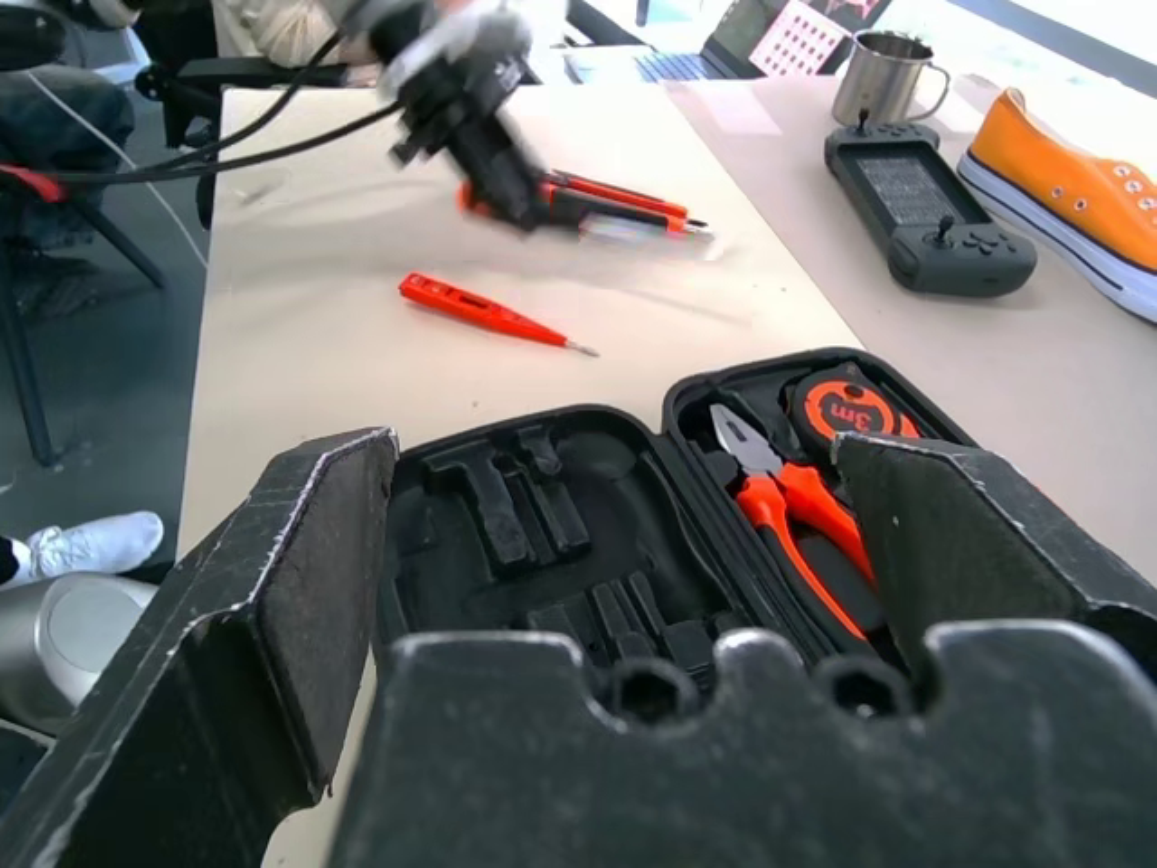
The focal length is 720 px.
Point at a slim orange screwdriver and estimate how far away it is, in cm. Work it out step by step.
Position in the image: (423, 290)
Endpoints: (401, 282), (597, 355)
Size in the image = sqrt((597 - 401)^2 + (355 - 282)^2) = 209 px
Physical size ≈ 12.1 cm
Distance from the camera = focal length * physical size / size in the image = 720 * 12.1 / 209 = 41.7 cm
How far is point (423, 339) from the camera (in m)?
0.41
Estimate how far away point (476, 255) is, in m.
0.46
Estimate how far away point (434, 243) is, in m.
0.47
